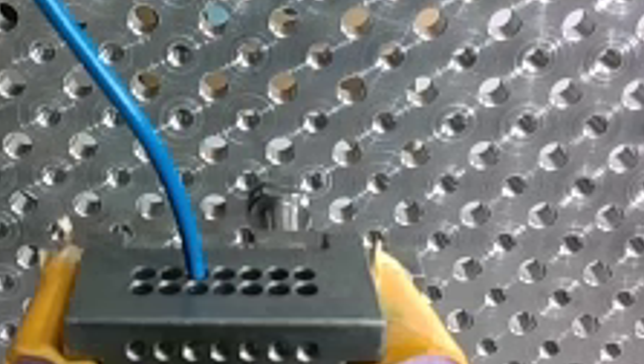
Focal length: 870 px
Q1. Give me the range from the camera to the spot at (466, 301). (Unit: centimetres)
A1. It's 29.2 centimetres away.

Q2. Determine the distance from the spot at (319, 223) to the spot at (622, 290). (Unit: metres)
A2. Around 0.100 metres.

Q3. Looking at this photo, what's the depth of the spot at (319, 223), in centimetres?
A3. Somewhere near 27.7 centimetres.

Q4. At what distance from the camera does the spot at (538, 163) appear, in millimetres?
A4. Roughly 270 millimetres from the viewpoint.

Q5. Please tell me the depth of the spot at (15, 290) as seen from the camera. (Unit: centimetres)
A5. Somewhere near 28.0 centimetres.

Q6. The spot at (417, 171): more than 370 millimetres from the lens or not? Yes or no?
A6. No

